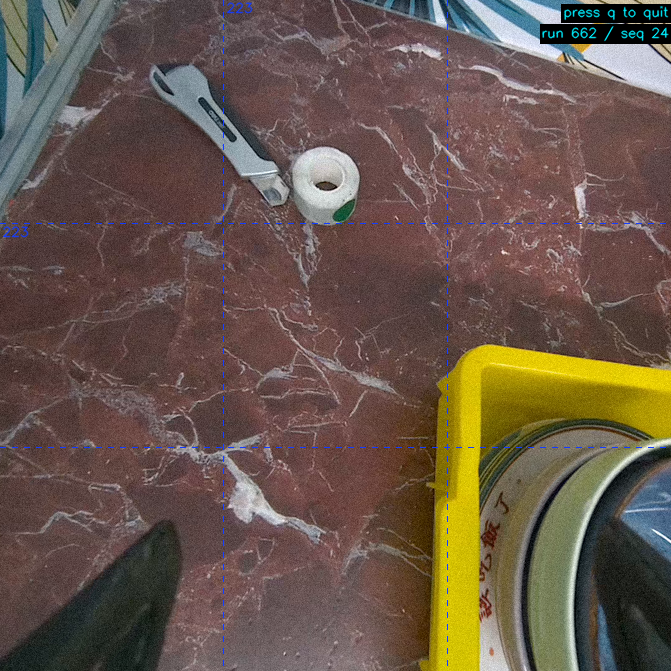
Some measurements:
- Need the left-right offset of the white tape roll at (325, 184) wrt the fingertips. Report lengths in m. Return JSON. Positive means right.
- {"right_m": -0.048}
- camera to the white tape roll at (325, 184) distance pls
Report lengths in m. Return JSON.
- {"value_m": 0.360}
